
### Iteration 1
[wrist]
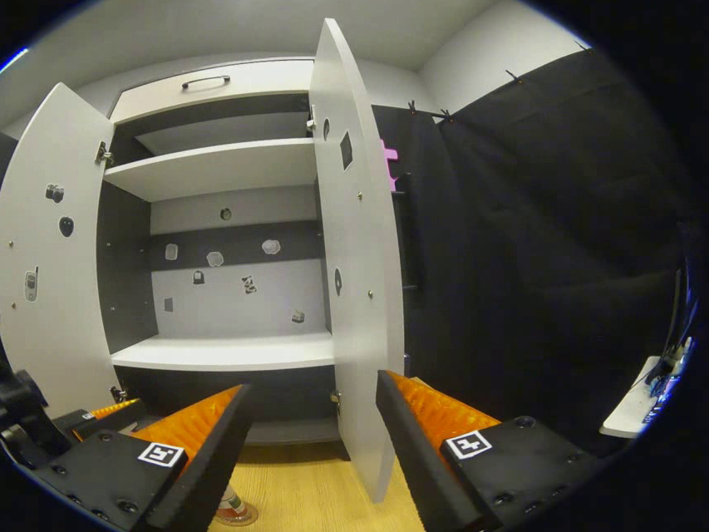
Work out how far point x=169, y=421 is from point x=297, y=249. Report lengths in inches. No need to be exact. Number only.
28

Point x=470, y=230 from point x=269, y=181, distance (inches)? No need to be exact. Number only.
35

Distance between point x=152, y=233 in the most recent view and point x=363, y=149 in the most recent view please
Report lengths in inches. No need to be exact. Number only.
30


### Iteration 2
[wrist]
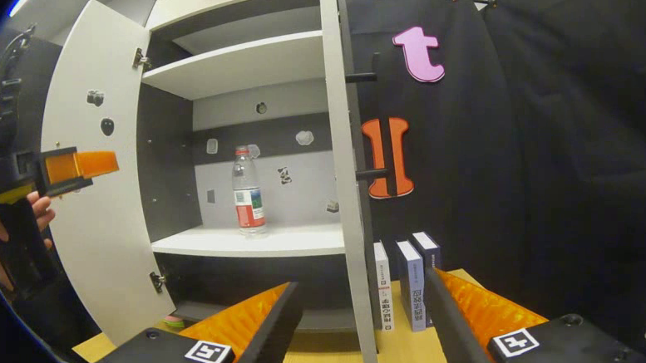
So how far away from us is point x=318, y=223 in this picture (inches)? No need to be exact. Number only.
30

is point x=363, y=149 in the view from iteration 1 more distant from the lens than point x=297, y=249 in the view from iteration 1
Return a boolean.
False

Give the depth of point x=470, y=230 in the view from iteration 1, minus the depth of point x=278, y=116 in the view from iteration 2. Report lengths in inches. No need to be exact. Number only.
12


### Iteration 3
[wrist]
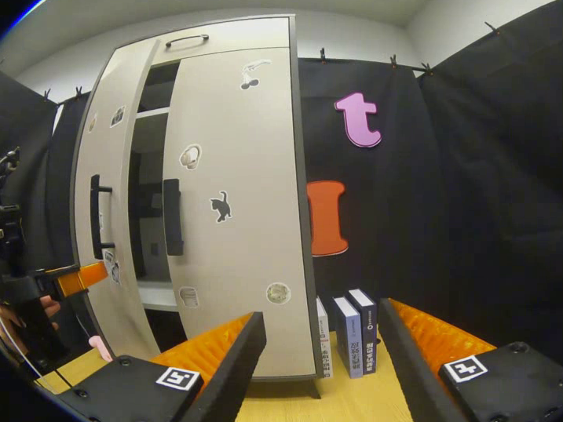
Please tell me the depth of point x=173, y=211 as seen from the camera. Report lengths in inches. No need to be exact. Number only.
16

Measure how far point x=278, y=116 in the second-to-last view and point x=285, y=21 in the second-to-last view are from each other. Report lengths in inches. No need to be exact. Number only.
13

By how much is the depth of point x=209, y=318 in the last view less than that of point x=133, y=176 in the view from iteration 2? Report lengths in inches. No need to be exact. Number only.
4

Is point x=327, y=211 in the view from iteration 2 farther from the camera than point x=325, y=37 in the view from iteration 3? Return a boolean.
False

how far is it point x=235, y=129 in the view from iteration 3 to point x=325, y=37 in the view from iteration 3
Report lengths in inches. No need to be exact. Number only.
54

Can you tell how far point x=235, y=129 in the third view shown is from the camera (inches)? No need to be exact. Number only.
17

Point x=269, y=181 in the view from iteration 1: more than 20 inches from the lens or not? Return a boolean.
True

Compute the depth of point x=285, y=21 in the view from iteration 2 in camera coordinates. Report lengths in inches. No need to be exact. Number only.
24

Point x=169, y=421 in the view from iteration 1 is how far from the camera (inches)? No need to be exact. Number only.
3

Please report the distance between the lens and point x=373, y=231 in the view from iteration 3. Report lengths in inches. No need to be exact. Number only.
38

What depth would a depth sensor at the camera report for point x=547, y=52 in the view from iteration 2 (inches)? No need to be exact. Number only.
24

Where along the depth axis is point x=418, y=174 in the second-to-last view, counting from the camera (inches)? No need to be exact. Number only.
36

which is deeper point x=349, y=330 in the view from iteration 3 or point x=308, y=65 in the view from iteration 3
point x=308, y=65 in the view from iteration 3

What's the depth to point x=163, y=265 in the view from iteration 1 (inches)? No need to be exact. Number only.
26

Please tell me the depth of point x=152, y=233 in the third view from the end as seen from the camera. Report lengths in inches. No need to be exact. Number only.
25

